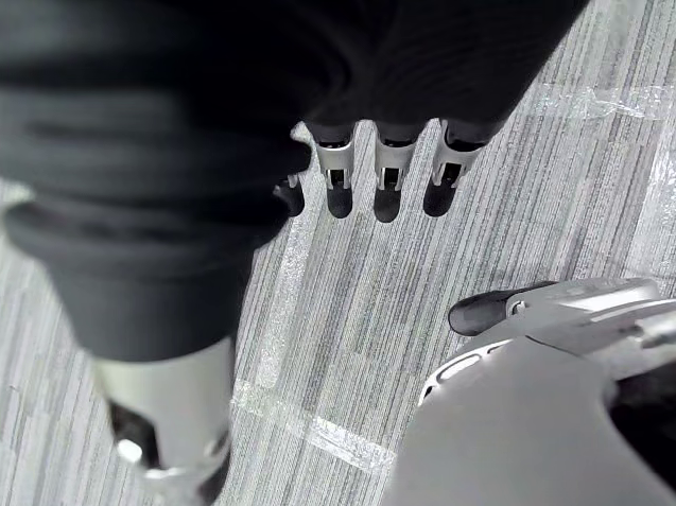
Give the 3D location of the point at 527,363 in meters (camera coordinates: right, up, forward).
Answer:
(0.077, -0.045, 0.130)

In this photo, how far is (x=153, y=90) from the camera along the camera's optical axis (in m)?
0.044

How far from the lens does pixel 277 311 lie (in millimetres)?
643

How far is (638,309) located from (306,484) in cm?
64.3

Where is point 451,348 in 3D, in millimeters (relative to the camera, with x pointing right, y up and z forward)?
(191, -161, 539)

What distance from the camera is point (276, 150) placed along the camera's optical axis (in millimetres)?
58

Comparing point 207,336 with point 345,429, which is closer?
point 207,336

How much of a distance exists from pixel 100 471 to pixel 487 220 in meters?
1.018

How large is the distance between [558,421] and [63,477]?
114.5 cm

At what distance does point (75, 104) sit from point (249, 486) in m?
0.775

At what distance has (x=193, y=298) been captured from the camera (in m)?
0.060

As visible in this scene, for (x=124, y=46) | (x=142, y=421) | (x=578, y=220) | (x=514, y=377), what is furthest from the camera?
(x=578, y=220)

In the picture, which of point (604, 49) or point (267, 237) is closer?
point (267, 237)

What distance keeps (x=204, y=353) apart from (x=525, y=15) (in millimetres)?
93

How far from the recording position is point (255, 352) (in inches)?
25.64

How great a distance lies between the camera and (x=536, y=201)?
521 mm

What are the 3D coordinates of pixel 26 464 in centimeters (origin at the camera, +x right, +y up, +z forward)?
(-85.8, -58.1, 81.4)

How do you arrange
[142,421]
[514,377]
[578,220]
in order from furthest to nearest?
[578,220]
[514,377]
[142,421]

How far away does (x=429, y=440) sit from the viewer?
0.121m

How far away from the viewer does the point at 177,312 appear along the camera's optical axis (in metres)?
0.059

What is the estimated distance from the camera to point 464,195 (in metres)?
0.552

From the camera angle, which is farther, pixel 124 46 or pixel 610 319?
pixel 610 319

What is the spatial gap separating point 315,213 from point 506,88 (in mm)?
559
